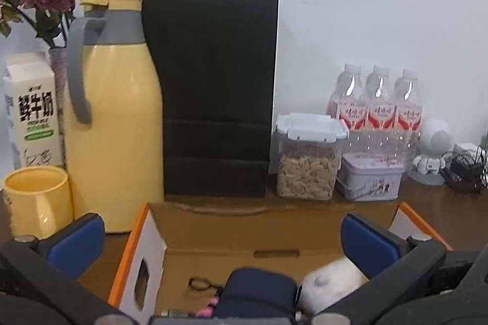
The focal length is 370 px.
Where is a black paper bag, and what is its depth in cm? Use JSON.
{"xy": [221, 96], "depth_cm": 58.3}
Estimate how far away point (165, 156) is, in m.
0.606
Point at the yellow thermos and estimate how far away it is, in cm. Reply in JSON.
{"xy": [112, 115], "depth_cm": 43.9}
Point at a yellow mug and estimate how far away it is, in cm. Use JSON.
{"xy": [37, 207], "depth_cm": 39.5}
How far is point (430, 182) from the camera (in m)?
0.678
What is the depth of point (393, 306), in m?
0.065
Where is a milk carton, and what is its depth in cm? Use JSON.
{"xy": [31, 111], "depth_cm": 51.5}
